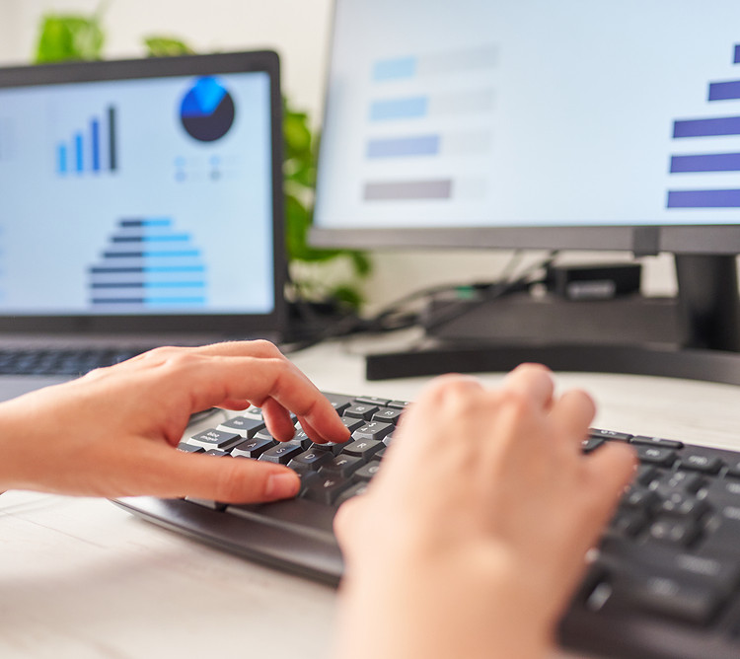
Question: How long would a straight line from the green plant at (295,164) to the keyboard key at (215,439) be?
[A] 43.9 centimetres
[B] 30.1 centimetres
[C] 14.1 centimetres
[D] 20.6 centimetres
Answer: A

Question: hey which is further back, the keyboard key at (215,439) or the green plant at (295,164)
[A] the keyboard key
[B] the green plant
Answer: B

